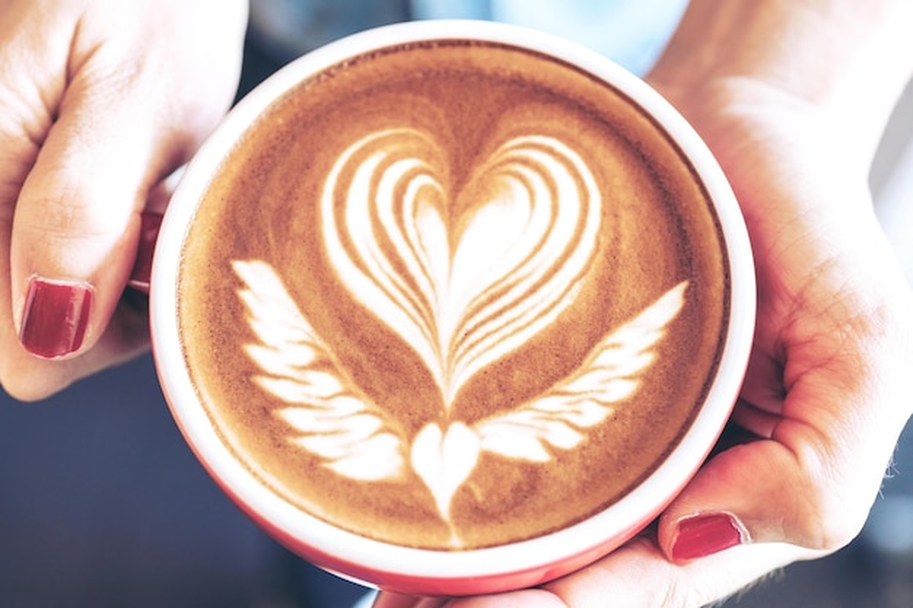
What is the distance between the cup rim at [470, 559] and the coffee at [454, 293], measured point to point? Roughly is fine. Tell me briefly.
5 cm or so.
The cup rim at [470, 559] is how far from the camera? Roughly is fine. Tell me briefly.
Roughly 24 cm.
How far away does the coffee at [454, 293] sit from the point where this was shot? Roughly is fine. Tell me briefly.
26 cm from the camera.
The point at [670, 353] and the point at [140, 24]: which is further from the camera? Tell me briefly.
The point at [140, 24], it's more distant.
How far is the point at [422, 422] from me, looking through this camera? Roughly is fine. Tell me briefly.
25 cm.
